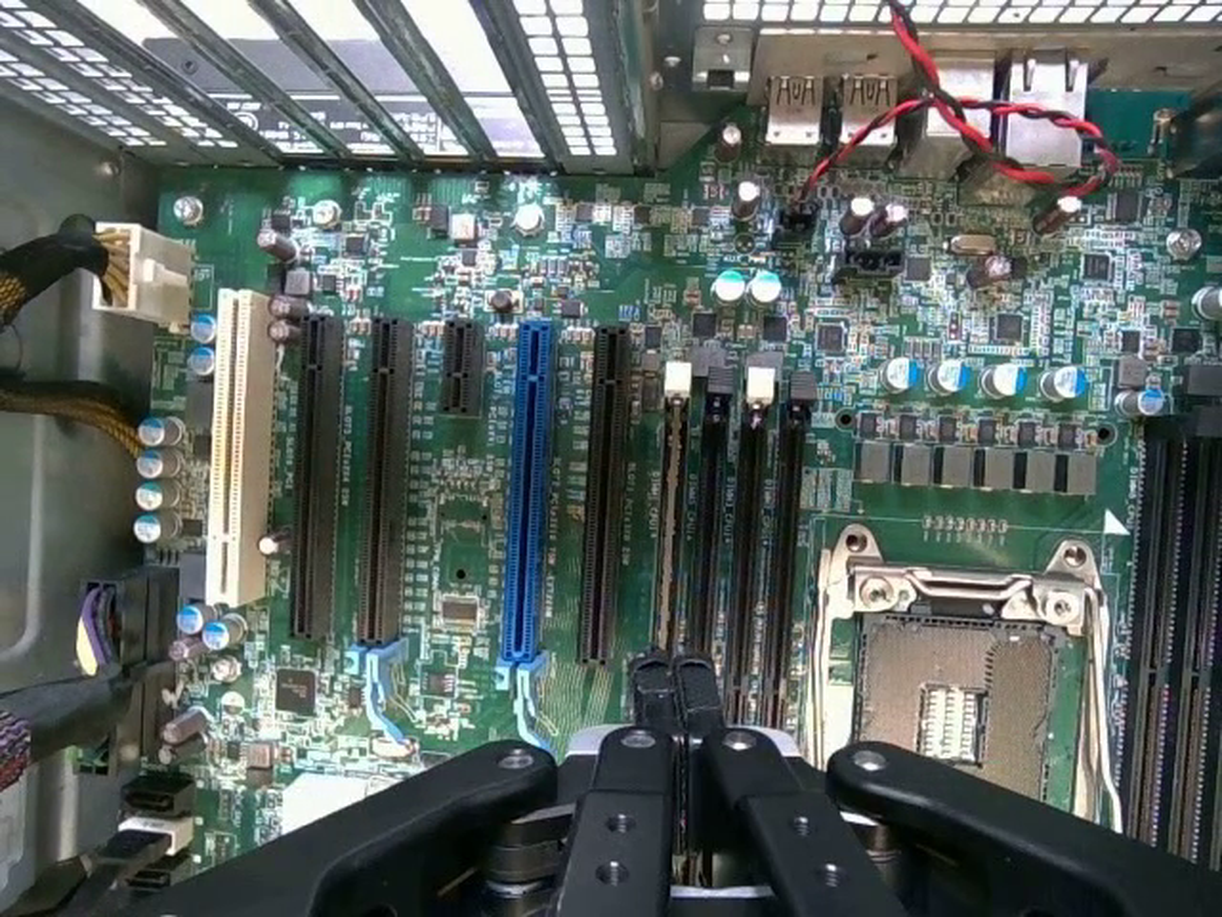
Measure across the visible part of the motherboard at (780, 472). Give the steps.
True size ~ 27.0 cm
Edge pixels: (148, 502), (1142, 456)
Apparent size = sqrt((1142 - 148)**2 + (502 - 456)**2) = 995 px
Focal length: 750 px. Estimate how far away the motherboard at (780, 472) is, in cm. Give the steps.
Depth = focal length * true size / apparent size = 750 * 27.0 / 995 = 20.4 cm
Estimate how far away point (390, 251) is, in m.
0.212
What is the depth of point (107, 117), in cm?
18.6
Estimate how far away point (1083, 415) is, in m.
0.195
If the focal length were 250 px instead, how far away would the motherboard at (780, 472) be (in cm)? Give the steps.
Depth = focal length * true size / apparent size = 250 * 27.0 / 995 = 6.8 cm
